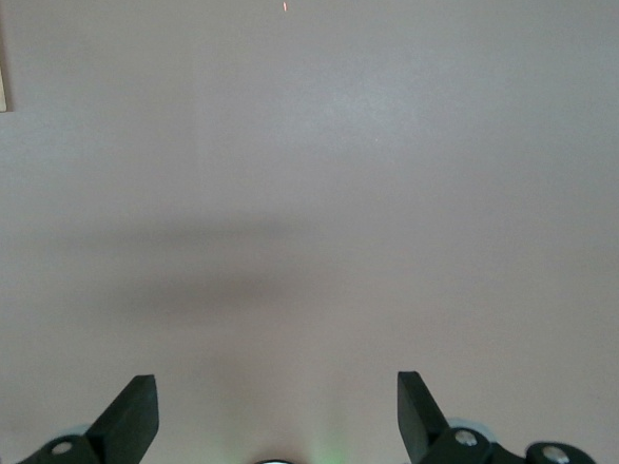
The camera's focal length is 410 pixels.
<question>i need the depth for pixel (431,235)
Options: 46 in | 25 in</question>
<answer>25 in</answer>
<question>Estimate the true distance between pixel (600,446) and pixel (365,49).
Options: 98 in | 17 in | 55 in | 31 in</question>
<answer>31 in</answer>
<question>please estimate depth for pixel (600,446)
Options: 7 in | 14 in | 57 in | 28 in</question>
<answer>28 in</answer>
<question>Camera distance of pixel (365,49)?
Options: 23 in | 15 in</question>
<answer>23 in</answer>
<question>I want to know how far pixel (78,422) is from the camera.
Options: 52 in | 27 in</question>
<answer>27 in</answer>
<question>Tell me the distance from the viewpoint to pixel (373,246).
Options: 39 in | 25 in</question>
<answer>25 in</answer>
<question>Straight-line distance, pixel (354,105) to pixel (78,422)?
Options: 16 in | 27 in</question>
<answer>27 in</answer>
<question>Measure the straight-line distance from pixel (373,246) to pixel (170,366).
Options: 8 in | 4 in | 15 in</question>
<answer>15 in</answer>
